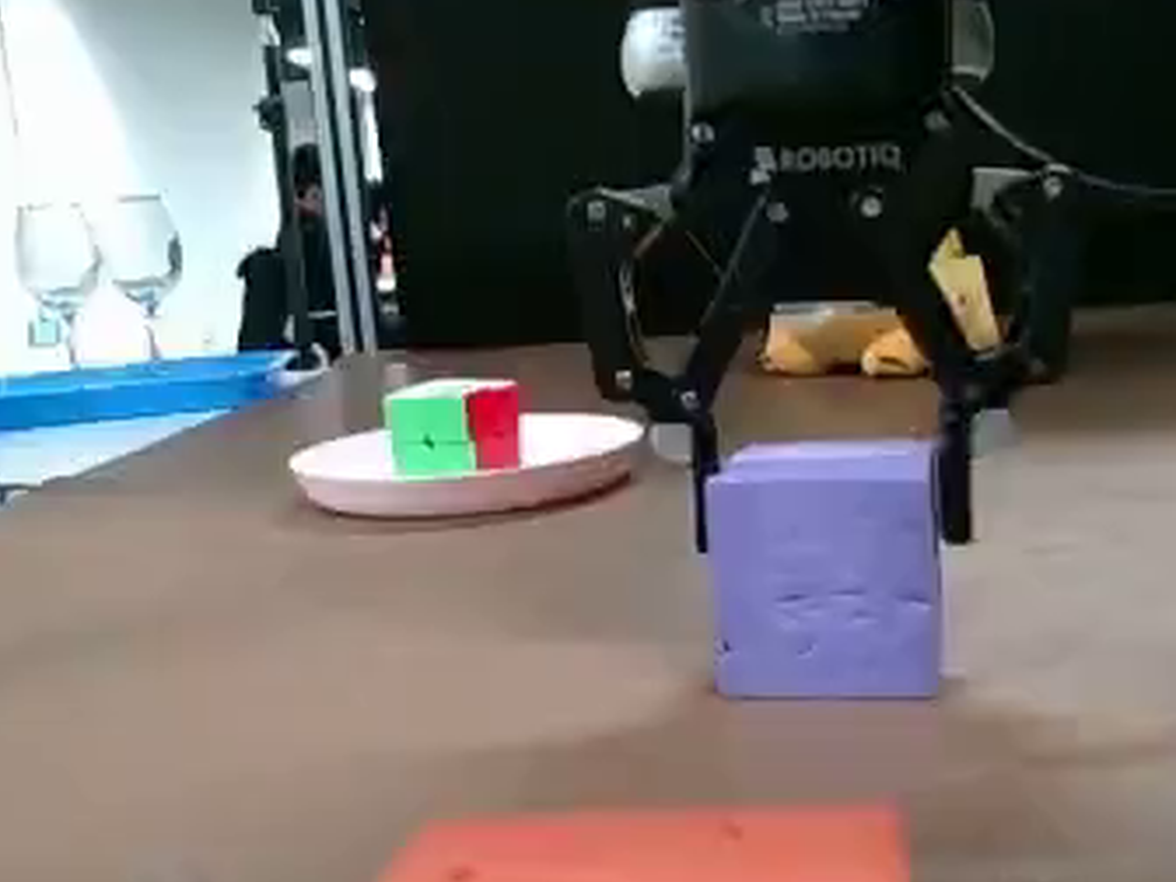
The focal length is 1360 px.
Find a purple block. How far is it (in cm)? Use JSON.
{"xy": [820, 526], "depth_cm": 35.9}
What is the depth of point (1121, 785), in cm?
30.2
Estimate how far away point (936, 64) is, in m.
0.354
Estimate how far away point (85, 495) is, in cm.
77.7
